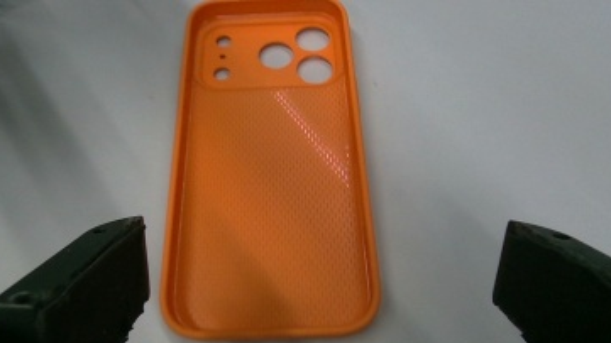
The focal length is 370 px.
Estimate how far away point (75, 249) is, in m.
0.07
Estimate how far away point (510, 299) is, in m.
0.09
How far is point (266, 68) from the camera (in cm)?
17.8
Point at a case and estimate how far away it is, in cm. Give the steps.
Pixel: (273, 169)
Edge pixels: (171, 170), (364, 170)
Apparent size = 364 - 171 = 193 px
Physical size ≈ 8.0 cm
Depth = focal length · physical size / apparent size = 370 · 8.0 / 193 = 15.3 cm
